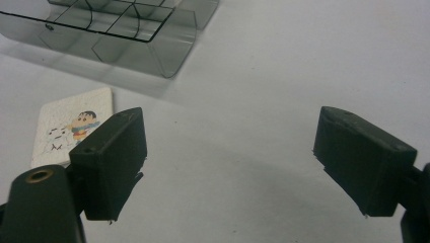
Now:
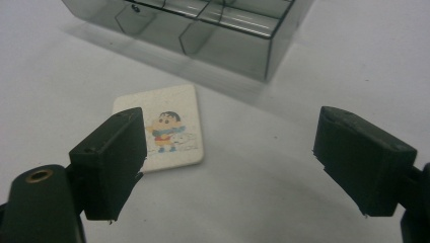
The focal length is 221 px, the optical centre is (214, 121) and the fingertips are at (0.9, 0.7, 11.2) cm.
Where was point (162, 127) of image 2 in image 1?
[80, 124]
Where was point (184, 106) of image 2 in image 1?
[100, 105]
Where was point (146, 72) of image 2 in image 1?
[73, 81]
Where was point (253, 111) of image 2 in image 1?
[159, 103]
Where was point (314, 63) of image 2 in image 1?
[213, 58]
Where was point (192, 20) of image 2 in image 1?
[93, 33]
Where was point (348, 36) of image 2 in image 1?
[242, 35]
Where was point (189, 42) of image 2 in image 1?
[103, 51]
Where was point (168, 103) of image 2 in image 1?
[87, 104]
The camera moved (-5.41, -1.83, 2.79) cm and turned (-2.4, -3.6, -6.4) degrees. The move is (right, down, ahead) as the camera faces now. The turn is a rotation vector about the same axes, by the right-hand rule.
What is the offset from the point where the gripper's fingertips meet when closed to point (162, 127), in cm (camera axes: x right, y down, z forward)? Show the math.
Same point in image 1: (80, 124)
Lens distortion: small
With the camera's turn undone = (80, 124) rotated by (2.4, 3.6, 6.4) degrees = (99, 101)
Shift in x = 99 - 162 = -63 px
Pixels from centre = 99 - 214 = -115 px
Depth = (focal length * move right - pixels from centre * move ahead) / shift = (221 * (-5.41) - (-115) * 2.79) / (-63) = (-1195.61 - (-320.85)) / (-63) = -874.76 / (-63) = 13.9 cm
Right of the camera = (x - centre x) * depth / focal length = (162 - 214) * 13.9 / 221 = -3.3 cm
Down from the camera = (y - centre y) * depth / focal length = (127 - 121) * 13.9 / 221 = 0.4 cm
Offset = (right, down, depth) - fingertips = (-3.3, 0.4, 13.9) - (0.9, 0.7, 11.2) = (-4.2, -0.3, 2.7) cm
Between the fingers? no
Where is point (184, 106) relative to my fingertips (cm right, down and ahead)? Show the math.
Same point in image 1: (100, 105)
Lens distortion: small
With the camera's turn undone = (100, 105) rotated by (2.4, 3.6, 6.4) degrees = (119, 85)
Shift in x = 119 - 184 = -65 px
Pixels from centre = 119 - 214 = -95 px
Depth = (focal length * move right - pixels from centre * move ahead) / shift = (221 * (-5.41) - (-95) * 2.79) / (-65) = (-1195.61 - (-265.05)) / (-65) = -930.56 / (-65) = 14.3 cm
Right of the camera = (x - centre x) * depth / focal length = (184 - 214) * 14.3 / 221 = -1.9 cm
Down from the camera = (y - centre y) * depth / focal length = (106 - 121) * 14.3 / 221 = -1.0 cm
Offset = (right, down, depth) - fingertips = (-1.9, -1.0, 14.3) - (0.9, 0.7, 11.2) = (-2.8, -1.7, 3.1) cm
Between the fingers? no
